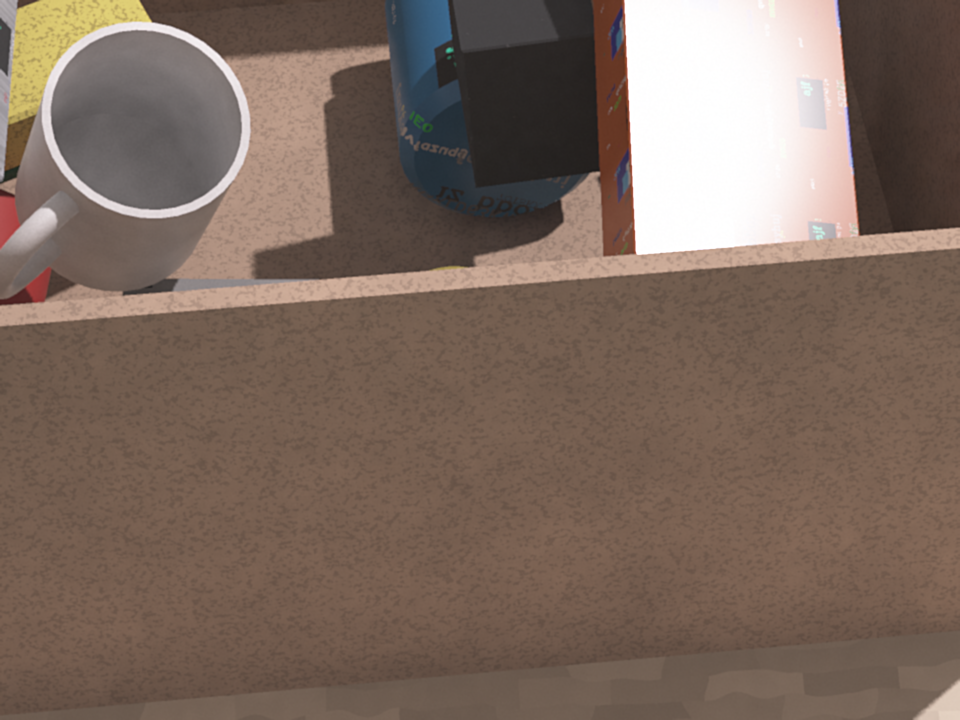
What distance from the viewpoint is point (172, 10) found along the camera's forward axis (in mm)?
1188

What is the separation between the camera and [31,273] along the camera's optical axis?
905 mm

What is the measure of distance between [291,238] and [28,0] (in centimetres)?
19.7

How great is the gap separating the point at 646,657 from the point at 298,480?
0.179 metres

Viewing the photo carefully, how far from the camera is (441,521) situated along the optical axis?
2.846ft

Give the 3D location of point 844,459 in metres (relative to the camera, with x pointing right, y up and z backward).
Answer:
(0.128, -0.035, -0.861)

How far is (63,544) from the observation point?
857 millimetres

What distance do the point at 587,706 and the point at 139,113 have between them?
28.6cm

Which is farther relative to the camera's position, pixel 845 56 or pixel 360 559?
pixel 845 56

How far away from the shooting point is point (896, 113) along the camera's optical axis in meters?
1.060

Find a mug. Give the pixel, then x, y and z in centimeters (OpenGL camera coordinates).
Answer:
(131,150), at (-13.5, 8.1, -95.2)

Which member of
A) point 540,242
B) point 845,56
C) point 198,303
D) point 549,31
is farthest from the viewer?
point 845,56

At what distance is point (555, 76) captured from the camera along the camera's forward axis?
940 millimetres

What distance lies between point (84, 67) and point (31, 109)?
10.2cm

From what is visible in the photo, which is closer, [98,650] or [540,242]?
[98,650]

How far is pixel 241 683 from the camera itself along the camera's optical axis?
93.3 cm

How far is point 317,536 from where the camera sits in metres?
0.867

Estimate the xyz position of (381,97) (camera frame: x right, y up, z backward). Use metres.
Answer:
(-0.046, 0.123, -1.148)
